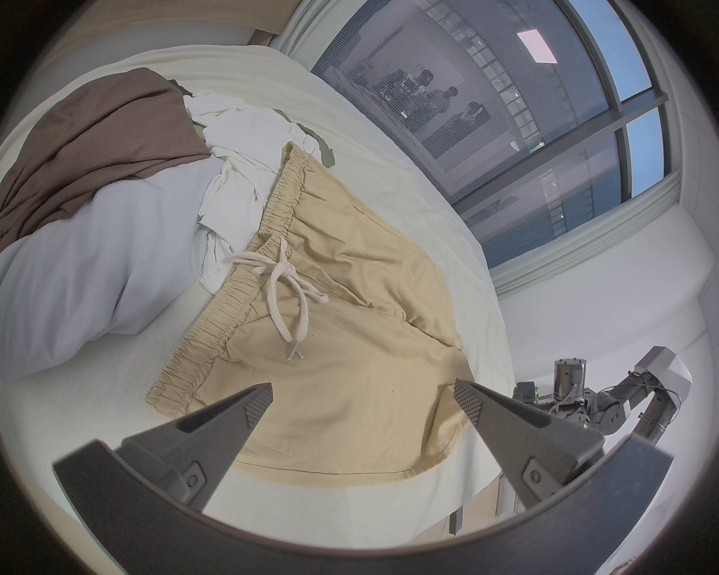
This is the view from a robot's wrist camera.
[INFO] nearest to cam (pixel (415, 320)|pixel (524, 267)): Pixel (415, 320).
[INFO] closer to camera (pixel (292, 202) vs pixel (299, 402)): Pixel (299, 402).
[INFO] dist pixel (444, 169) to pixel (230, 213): 1264 mm.
